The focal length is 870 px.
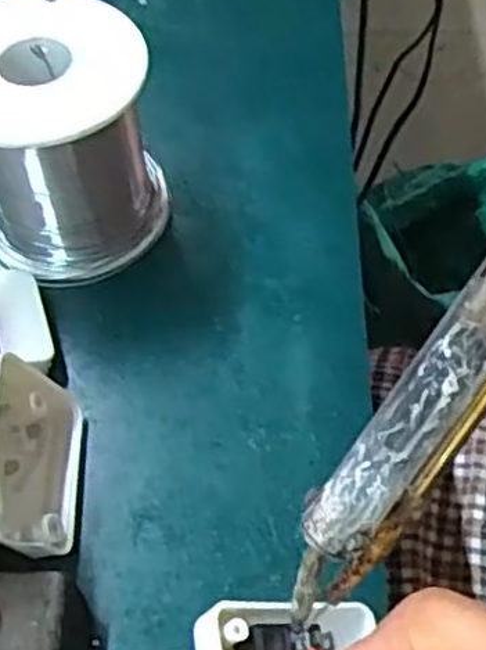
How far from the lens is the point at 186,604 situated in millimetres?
233

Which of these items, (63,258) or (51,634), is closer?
(51,634)

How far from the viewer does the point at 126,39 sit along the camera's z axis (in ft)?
0.855

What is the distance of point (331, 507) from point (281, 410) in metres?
0.093

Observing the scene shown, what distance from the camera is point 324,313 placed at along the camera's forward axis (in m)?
0.284

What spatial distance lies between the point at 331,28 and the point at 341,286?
142 millimetres

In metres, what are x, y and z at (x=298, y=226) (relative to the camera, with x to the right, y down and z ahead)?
(0.020, -0.035, 0.305)

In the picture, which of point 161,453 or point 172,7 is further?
point 172,7

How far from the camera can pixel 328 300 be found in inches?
11.29

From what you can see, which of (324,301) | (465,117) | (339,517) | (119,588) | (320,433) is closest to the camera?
(339,517)

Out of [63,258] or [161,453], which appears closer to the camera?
[161,453]

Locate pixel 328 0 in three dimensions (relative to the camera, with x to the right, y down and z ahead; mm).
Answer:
(39, -145, 386)

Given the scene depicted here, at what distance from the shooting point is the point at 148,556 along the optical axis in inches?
9.50

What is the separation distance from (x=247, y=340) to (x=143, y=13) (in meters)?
0.169

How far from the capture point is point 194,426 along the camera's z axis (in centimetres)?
26.2

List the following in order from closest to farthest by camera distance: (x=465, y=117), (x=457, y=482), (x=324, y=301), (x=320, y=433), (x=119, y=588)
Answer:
(x=119, y=588)
(x=320, y=433)
(x=324, y=301)
(x=457, y=482)
(x=465, y=117)

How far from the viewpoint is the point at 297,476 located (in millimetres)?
253

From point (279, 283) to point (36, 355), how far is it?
82 millimetres

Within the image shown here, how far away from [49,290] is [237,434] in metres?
0.082

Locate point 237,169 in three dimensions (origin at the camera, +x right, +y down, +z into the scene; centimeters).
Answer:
(-0.2, -5.7, 32.0)

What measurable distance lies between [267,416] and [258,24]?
0.192 m

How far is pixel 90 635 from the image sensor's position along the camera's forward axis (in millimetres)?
229

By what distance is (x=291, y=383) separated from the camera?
0.887 feet
